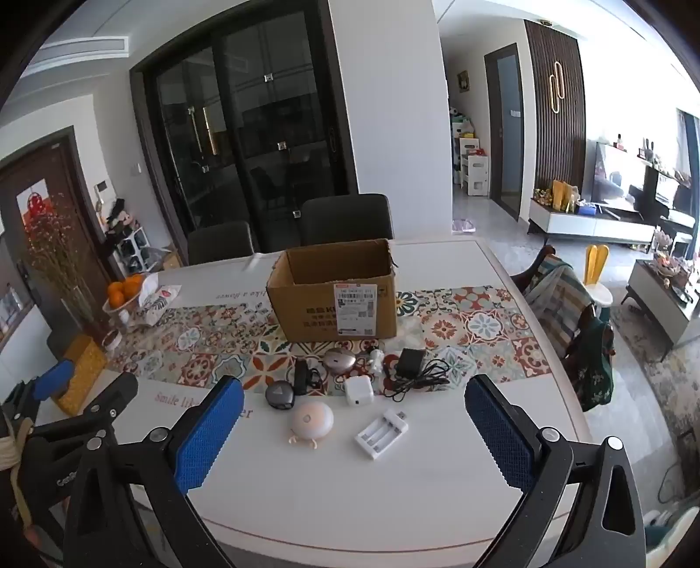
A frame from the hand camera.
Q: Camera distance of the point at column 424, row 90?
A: Depth: 1174 millimetres.
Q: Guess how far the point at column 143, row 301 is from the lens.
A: I'd estimate 697 millimetres.
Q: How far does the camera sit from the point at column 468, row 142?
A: Approximately 3294 millimetres.
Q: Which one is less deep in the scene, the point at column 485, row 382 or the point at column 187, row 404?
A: I'd say the point at column 485, row 382.
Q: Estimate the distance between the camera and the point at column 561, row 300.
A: 531 millimetres, roughly.
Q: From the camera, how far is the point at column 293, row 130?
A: The depth is 1476 millimetres.
